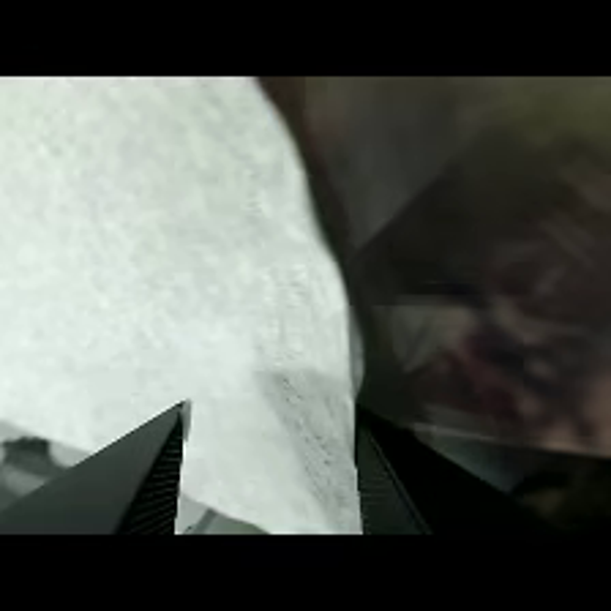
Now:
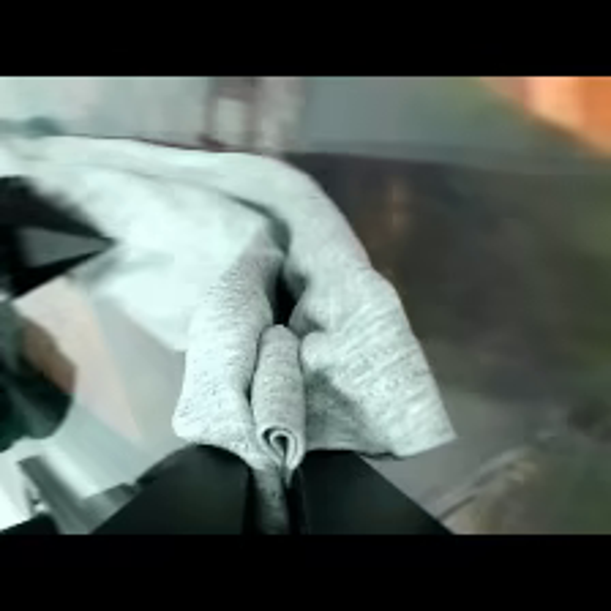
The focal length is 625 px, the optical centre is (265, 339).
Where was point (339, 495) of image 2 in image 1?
on the gripper
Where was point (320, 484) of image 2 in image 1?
on the gripper
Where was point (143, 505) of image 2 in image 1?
on the gripper
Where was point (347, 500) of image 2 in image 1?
on the gripper
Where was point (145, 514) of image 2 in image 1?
on the gripper
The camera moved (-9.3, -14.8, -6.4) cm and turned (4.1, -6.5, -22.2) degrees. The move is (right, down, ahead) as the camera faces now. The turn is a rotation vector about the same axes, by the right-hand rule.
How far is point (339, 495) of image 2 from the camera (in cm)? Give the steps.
Same point in image 1: it moves with the camera, so can't triangulate
Depth ≈ 13.6 cm
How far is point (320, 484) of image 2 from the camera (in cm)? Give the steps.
Same point in image 1: it moves with the camera, so can't triangulate
Depth ≈ 14.2 cm
